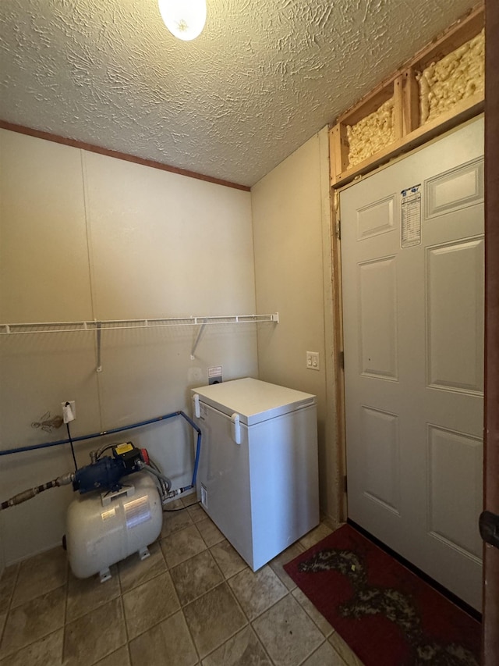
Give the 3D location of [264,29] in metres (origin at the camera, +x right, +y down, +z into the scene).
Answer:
(0.06, -1.24, 1.05)

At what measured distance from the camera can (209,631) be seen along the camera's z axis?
45.5 inches

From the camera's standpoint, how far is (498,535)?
51 cm

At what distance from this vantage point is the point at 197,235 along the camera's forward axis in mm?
2084

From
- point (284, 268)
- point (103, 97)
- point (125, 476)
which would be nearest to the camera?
point (103, 97)

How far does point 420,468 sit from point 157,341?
71.0 inches

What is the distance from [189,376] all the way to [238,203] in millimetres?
1565

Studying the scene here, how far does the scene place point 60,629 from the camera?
1.18 m

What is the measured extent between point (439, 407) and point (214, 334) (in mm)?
1572

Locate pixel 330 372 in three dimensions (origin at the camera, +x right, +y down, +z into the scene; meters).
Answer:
(0.54, 0.26, 1.69)

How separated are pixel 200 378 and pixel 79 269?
3.75ft

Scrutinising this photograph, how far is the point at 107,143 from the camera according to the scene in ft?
5.44

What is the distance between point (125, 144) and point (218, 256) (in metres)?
0.95

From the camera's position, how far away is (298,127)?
1608mm

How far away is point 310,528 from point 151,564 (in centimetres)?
99

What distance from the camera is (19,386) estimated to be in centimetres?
151

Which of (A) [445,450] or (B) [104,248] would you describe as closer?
(A) [445,450]

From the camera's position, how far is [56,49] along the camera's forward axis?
108cm

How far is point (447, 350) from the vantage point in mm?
1195

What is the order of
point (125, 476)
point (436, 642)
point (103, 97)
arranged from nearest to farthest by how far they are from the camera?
point (436, 642)
point (103, 97)
point (125, 476)

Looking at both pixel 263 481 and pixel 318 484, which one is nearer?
pixel 263 481

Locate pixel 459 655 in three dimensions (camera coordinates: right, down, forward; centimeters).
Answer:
(85, 130, 104)
